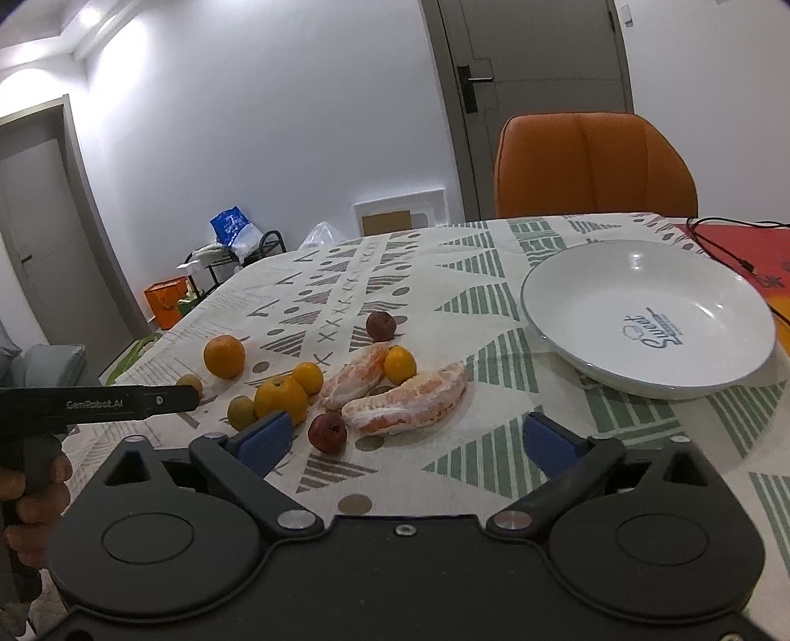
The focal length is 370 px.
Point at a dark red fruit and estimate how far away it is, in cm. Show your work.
Pixel: (327, 432)
Opposite edges: (311, 423), (346, 440)
Apparent size = √((346 - 311)² + (440 - 423)²) = 39 px
Physical size ≈ 2.4 cm
Distance = focal length × physical size / apparent size = 370 × 2.4 / 39 = 22.8 cm
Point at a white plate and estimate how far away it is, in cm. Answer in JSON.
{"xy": [651, 319], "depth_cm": 25.2}
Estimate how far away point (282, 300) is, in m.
0.432
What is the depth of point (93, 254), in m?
1.954
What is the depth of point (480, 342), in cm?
28.2
